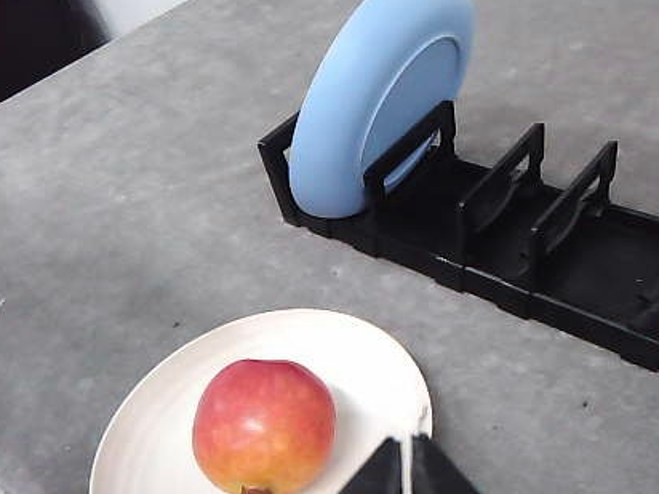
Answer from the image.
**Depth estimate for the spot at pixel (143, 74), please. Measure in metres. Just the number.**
0.875

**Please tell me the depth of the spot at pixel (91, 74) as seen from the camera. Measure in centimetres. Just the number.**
90.4

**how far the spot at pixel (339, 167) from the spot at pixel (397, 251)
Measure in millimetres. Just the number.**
87

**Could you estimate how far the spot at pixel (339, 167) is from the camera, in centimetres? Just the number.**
48.4

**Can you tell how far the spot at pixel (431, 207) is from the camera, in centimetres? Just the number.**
56.6

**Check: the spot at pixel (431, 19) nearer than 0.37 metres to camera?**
no

